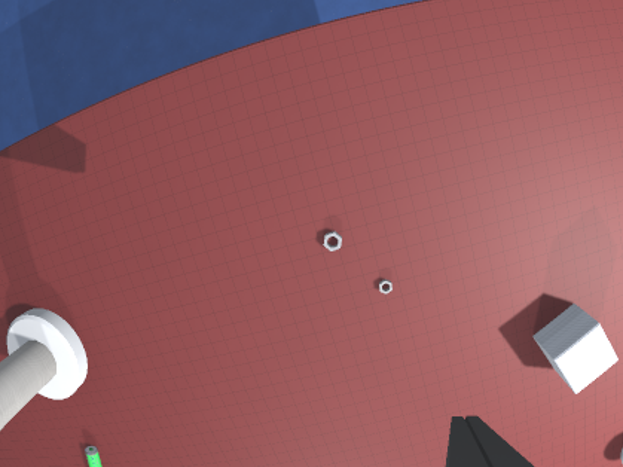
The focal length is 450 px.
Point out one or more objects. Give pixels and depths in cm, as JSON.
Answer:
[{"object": "nut", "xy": [329, 246], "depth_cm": 33.7}, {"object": "cube", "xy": [576, 347], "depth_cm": 29.9}, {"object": "battery", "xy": [95, 466], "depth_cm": 39.9}]

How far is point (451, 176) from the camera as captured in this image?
0.324 metres

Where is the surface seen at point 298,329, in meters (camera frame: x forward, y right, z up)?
(0.359, -0.012, -0.078)

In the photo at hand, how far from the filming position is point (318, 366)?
1.200 ft

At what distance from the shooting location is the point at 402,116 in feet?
1.041

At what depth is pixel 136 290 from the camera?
0.362 meters

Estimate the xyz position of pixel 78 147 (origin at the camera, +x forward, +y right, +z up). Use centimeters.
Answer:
(33.9, -19.8, 7.0)

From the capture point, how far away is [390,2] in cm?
106.2

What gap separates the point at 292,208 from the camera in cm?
33.8

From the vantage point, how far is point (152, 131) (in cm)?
33.2

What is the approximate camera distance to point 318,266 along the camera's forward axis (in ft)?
1.137
